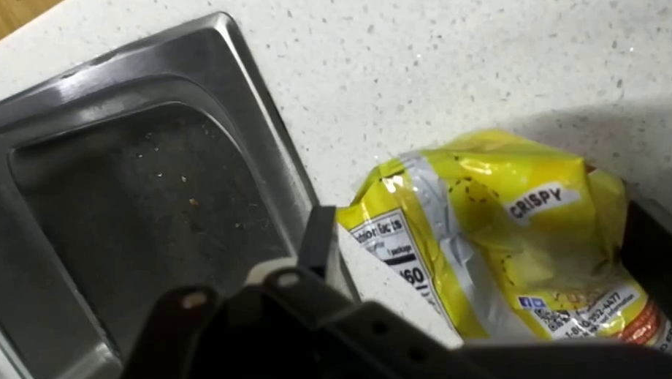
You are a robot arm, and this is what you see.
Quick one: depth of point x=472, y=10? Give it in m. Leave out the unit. 0.197
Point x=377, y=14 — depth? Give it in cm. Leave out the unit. 22.2
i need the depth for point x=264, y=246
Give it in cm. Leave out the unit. 35.0
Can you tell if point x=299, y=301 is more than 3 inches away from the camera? Yes.
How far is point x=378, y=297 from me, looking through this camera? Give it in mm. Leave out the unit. 302
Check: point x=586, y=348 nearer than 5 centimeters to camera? No.
